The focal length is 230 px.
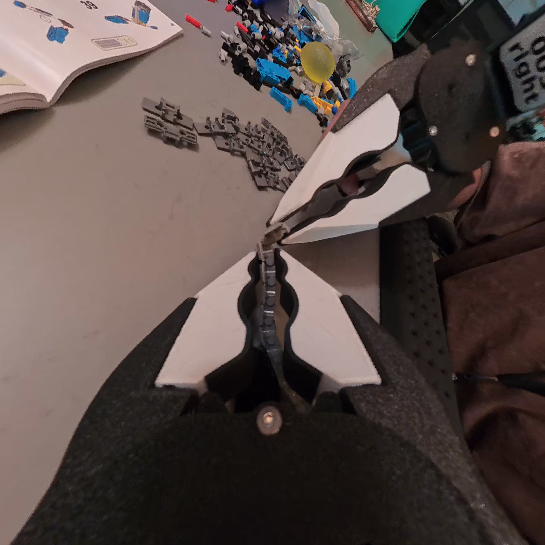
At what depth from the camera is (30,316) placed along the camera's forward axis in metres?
0.105

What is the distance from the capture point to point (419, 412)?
5.7 centimetres

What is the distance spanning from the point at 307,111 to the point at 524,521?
0.534 metres

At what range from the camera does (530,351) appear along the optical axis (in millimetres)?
264

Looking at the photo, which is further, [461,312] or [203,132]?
[461,312]

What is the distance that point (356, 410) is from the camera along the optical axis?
58 mm

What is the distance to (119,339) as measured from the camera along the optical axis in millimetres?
119

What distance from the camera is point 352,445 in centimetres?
4.8

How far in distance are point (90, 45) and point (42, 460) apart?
248mm

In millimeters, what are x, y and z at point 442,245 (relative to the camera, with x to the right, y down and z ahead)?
(342, -53, 461)

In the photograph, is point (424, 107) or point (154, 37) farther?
point (154, 37)

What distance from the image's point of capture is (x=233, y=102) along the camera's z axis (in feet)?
0.811

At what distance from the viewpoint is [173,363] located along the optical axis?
6.8 cm

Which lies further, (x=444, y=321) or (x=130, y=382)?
(x=444, y=321)

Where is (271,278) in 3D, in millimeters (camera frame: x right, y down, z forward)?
(-1, 3, 129)

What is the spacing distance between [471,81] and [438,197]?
0.218 feet

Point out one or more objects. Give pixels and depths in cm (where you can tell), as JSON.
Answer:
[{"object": "grey track chain", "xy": [267, 297]}, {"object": "worktop", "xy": [103, 236], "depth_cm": 13.3}]

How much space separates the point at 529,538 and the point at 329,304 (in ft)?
1.167
